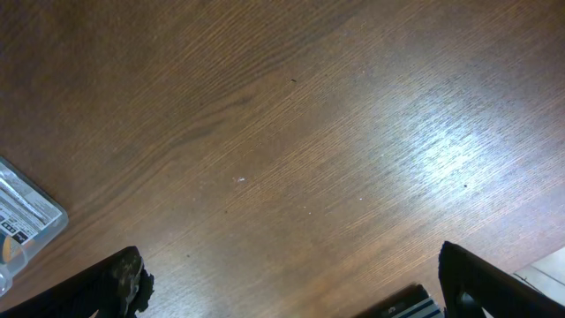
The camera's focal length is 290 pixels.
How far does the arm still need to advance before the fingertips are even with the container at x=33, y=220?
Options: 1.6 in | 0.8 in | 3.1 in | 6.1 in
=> 6.1 in
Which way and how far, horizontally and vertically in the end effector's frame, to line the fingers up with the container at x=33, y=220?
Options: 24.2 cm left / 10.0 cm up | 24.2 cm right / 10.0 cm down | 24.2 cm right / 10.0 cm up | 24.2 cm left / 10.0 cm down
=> 24.2 cm left / 10.0 cm down
